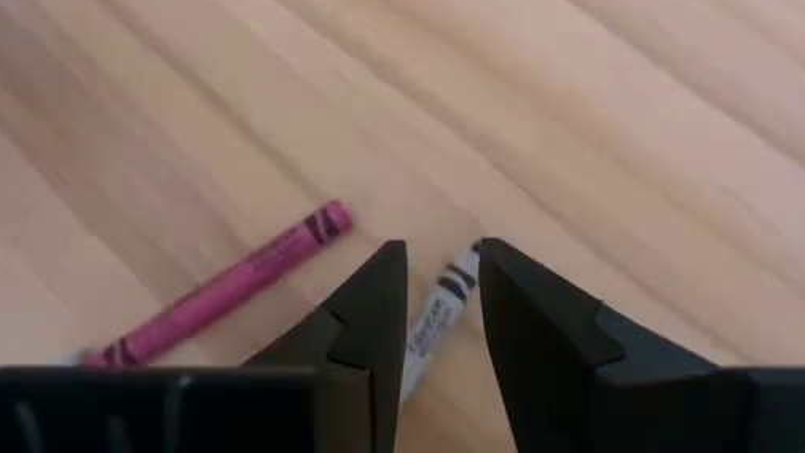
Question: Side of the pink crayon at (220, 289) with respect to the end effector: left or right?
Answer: Left

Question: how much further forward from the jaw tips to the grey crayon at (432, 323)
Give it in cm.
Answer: Approximately 1.3 cm

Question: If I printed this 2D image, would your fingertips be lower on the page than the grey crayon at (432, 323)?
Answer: No

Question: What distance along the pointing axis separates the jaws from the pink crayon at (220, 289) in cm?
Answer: Approximately 2.0 cm

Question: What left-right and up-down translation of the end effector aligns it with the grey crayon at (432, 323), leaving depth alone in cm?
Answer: 0.2 cm left and 2.7 cm down

